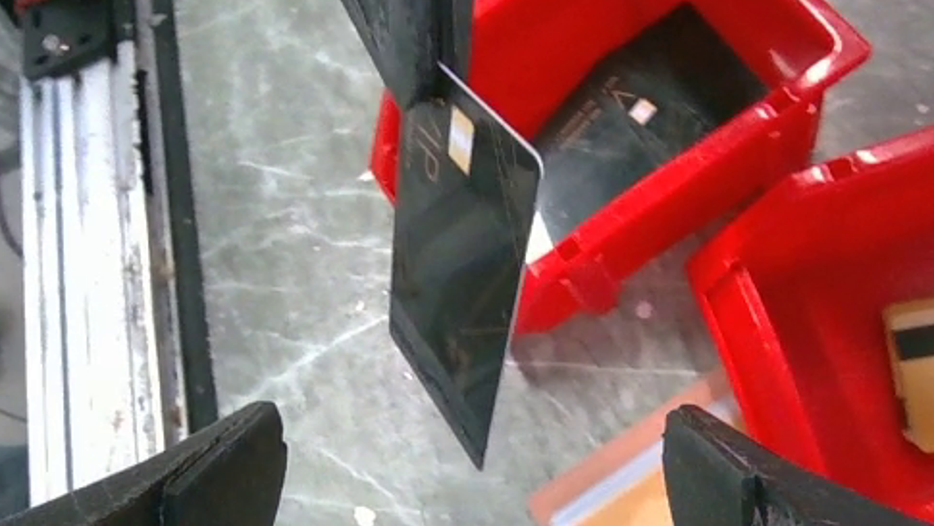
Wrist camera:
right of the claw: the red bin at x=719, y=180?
Yes.
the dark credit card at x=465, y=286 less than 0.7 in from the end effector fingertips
No.
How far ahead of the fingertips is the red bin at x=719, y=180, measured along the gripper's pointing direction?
Approx. 14.1 cm.
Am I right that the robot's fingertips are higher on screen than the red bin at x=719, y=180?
No.
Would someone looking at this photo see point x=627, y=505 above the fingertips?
No.
